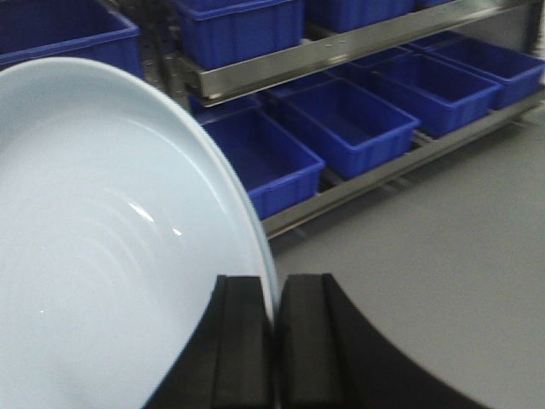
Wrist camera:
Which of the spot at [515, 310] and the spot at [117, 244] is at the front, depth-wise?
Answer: the spot at [117, 244]
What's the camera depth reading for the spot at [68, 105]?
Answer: 17.0 centimetres
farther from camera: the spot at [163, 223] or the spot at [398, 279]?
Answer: the spot at [398, 279]
